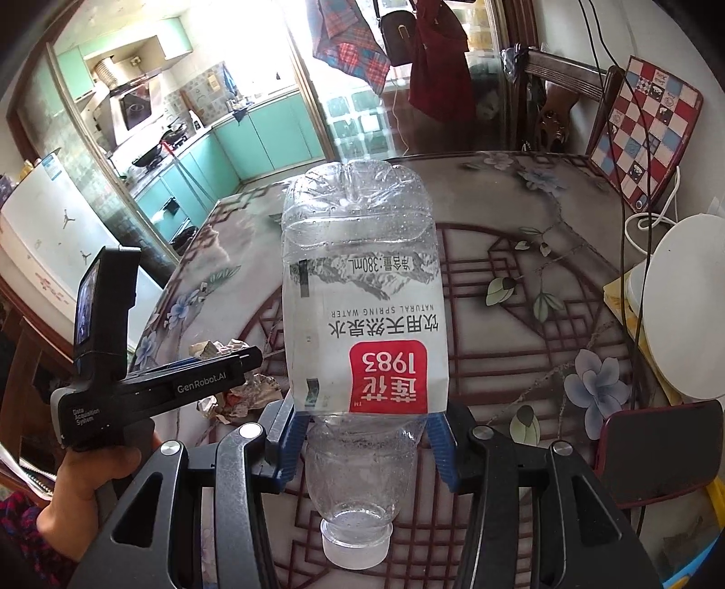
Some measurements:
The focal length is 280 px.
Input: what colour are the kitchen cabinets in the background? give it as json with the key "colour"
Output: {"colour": "turquoise"}
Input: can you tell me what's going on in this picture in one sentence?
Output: a two-jawed gripper is holding a clear plastic water bottle upside down over a flower-patterned table, with a kitchen in the background.
Input: How much distance lies between the paper at column 245, row 394 and the surface at column 224, row 293, point to point?
Output: 18.9 centimeters
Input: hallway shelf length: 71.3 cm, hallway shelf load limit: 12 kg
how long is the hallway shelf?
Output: the hallway shelf is 71.3 cm long.
Input: Where along the depth axis is the paper at column 245, row 394, counting from the camera?
Output: 22.3 centimeters
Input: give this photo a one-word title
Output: upended
Input: What's the camera's distance to the surface at column 591, row 393?
Output: 16.9 centimeters
